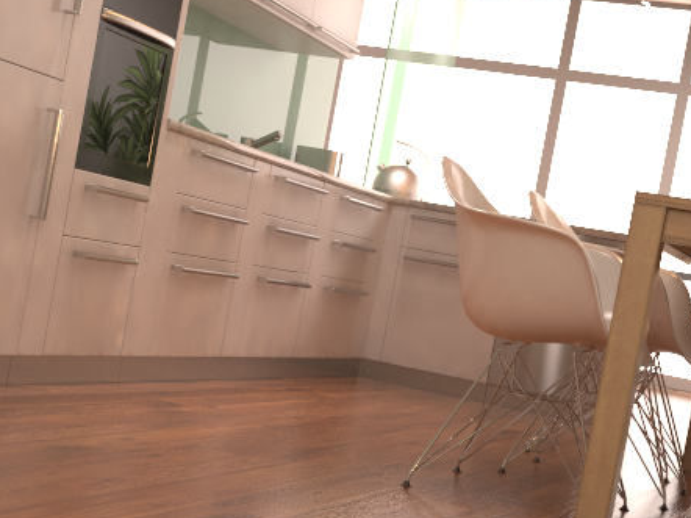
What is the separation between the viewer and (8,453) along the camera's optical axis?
2.92 meters

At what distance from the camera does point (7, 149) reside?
3819mm

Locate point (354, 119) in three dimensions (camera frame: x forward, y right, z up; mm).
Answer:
(12399, 76, 1238)

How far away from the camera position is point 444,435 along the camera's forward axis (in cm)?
480

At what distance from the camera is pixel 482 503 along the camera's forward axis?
3420 mm

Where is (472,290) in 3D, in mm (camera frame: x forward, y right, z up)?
(3507, 323, -80)

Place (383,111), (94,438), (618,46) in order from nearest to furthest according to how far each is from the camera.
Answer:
(94,438)
(383,111)
(618,46)

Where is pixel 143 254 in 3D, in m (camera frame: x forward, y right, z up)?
(4.61, -0.68, 0.01)

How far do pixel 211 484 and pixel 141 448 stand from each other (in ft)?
1.24

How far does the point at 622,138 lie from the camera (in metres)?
11.5

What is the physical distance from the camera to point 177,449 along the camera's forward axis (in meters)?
3.38

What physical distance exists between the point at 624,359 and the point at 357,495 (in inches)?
27.4

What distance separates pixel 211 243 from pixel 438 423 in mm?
1089

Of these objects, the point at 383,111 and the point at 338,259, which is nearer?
the point at 338,259

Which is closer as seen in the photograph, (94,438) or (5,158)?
(94,438)

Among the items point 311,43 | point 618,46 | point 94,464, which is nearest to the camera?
point 94,464

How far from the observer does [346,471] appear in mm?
3530

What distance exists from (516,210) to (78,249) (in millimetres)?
7916

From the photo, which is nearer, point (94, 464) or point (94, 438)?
point (94, 464)

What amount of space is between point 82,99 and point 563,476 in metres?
1.86

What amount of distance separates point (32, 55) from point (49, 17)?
0.13 meters

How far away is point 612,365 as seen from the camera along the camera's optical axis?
3.20m

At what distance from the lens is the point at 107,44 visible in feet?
13.8
